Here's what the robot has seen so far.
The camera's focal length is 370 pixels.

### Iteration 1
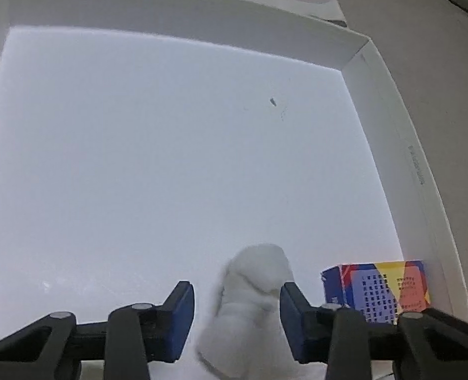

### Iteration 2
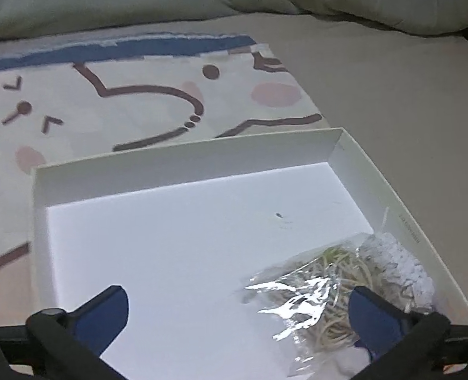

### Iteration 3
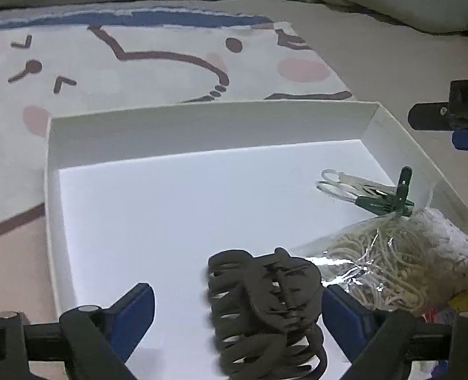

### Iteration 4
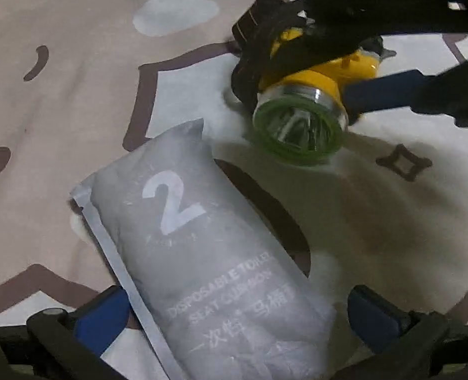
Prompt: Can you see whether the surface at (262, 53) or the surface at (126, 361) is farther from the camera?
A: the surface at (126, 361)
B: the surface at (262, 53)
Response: B

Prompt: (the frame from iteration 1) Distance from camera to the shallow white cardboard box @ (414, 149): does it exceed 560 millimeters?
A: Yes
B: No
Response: B

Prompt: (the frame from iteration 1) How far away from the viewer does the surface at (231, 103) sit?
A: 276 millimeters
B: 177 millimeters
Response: A

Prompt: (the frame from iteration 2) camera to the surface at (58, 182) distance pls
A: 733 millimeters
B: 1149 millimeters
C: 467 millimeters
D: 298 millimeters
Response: D

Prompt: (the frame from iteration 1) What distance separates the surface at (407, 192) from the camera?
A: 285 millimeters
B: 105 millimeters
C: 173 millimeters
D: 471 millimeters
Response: A

